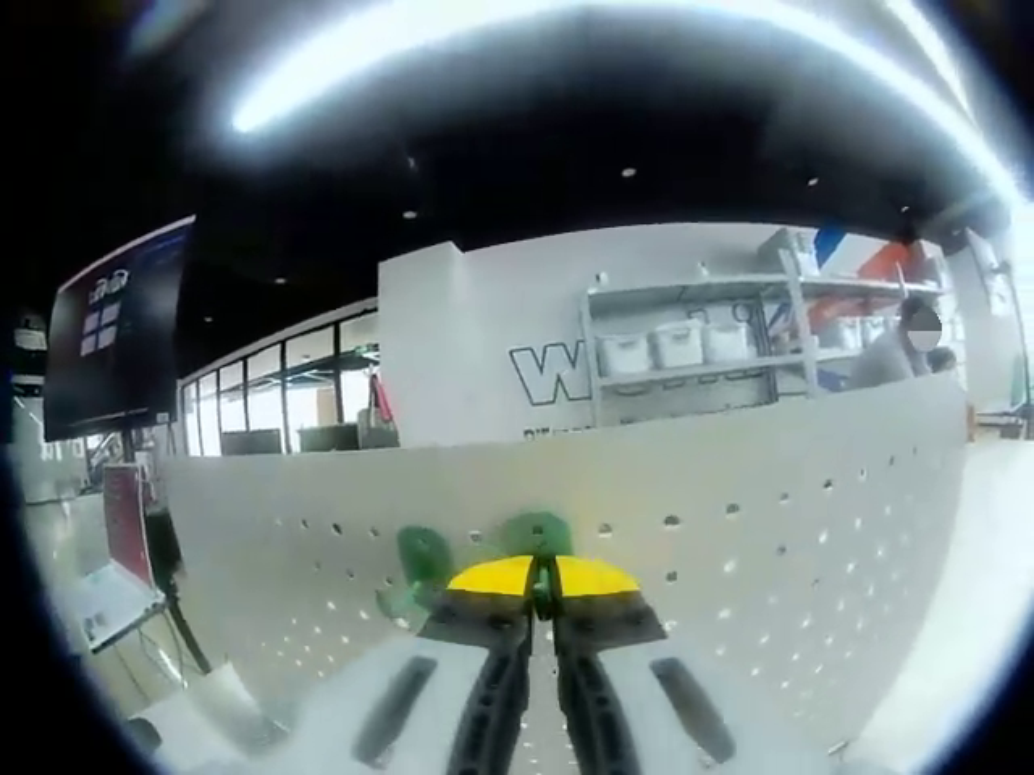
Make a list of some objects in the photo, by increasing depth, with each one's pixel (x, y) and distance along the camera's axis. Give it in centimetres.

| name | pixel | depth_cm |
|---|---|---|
| white storage bin | [722, 341] | 183.2 |
| white storage bin | [677, 344] | 187.3 |
| white storage bin | [621, 354] | 195.4 |
| metal shelving unit | [753, 289] | 202.9 |
| large black monitor | [344, 436] | 309.1 |

